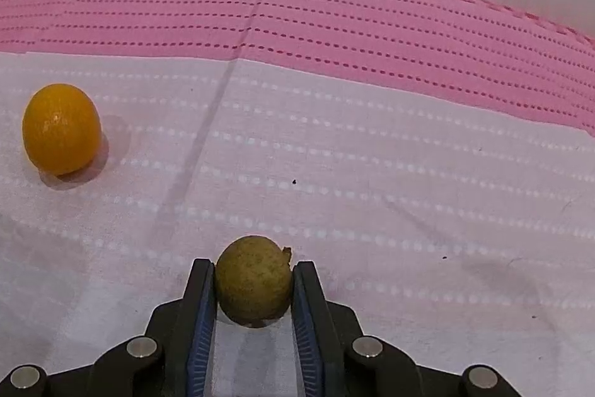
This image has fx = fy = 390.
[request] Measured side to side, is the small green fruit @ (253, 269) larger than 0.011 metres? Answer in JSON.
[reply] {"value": true}
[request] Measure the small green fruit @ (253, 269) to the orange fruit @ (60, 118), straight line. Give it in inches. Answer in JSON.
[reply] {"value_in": 3.8}
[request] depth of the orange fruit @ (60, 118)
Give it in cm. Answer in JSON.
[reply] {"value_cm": 13.9}
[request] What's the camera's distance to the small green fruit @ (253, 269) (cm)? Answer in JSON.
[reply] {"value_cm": 10.8}
